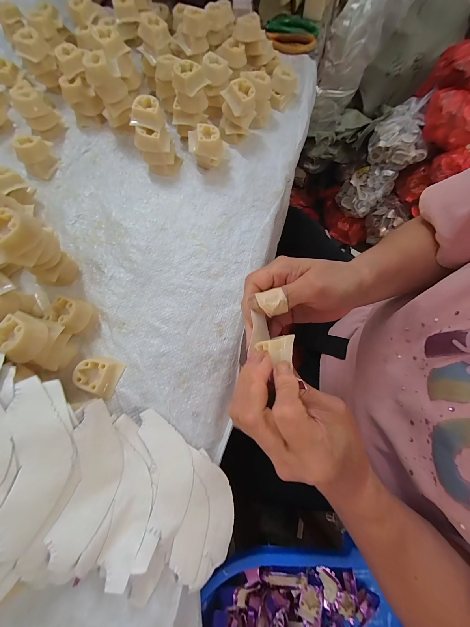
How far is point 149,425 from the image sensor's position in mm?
223

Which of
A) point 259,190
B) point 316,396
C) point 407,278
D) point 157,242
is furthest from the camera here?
point 259,190

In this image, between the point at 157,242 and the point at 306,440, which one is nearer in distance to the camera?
the point at 306,440

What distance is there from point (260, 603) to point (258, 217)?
20.37 inches

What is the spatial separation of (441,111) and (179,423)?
4.141ft

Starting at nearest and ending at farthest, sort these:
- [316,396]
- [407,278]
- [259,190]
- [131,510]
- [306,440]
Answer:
[306,440]
[316,396]
[131,510]
[407,278]
[259,190]

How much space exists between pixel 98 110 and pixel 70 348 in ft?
1.183

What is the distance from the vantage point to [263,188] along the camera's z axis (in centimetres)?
33.5

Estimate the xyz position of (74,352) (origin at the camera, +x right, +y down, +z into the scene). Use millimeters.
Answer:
(-177, 43, 254)

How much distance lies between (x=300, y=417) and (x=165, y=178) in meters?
0.354

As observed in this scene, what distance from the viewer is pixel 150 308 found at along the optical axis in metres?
0.275

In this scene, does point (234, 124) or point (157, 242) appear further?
point (234, 124)

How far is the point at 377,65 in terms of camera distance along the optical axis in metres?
0.895

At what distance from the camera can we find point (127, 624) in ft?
0.608

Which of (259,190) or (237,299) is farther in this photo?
(259,190)

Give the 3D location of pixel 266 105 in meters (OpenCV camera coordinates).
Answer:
(0.049, -0.328, 0.363)

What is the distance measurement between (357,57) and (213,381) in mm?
1197

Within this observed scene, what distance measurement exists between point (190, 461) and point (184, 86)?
17.25 inches

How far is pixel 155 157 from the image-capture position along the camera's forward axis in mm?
314

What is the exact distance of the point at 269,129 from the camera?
0.369 metres

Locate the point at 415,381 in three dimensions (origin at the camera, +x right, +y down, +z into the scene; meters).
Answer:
(0.169, 0.063, 0.215)

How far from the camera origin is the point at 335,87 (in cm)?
83.2

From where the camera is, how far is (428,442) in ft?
0.631
